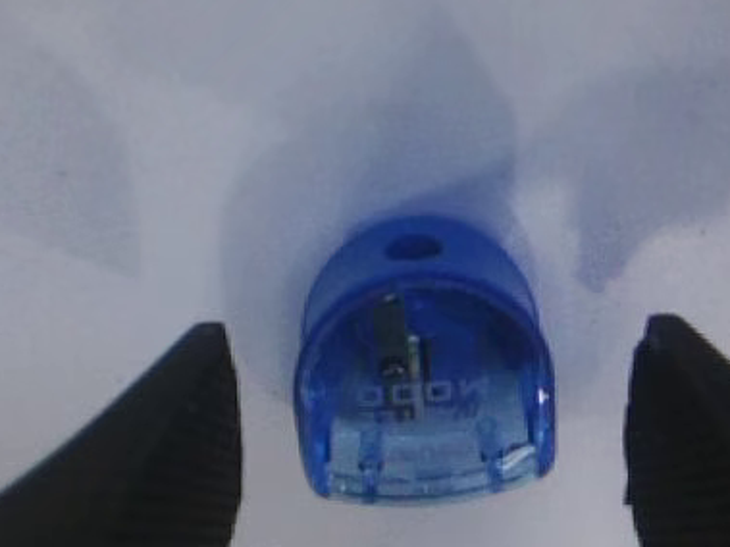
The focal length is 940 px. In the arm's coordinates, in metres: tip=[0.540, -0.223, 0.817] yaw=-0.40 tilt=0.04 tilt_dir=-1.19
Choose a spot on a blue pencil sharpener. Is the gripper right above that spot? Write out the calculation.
Blue pencil sharpener: pixel (422, 366)
Where the gripper would land: (428, 328)
Offset right in the image ≈ -0.001 m
Offset up in the image ≈ -0.006 m
Image right, in the arm's axes = (cos(yaw), sin(yaw)) = (cos(-0.40), sin(-0.40)) = (0.921, -0.389)
Image up, in the arm's axes = (-sin(yaw), cos(yaw)) = (0.389, 0.921)
Move = offset right × image right + offset up × image up = -0.001 × (0.921, -0.389) + (-0.006) × (0.389, 0.921) = (-0.003, -0.005) m
New position = tip + move = (0.540, -0.223) + (-0.003, -0.005) = (0.537, -0.228) m
Distance to move = √((-0.003)² + (-0.005)²) = 0.006 m
Lined up (within 0.02 m)? 0.006 < 0.02, so yes
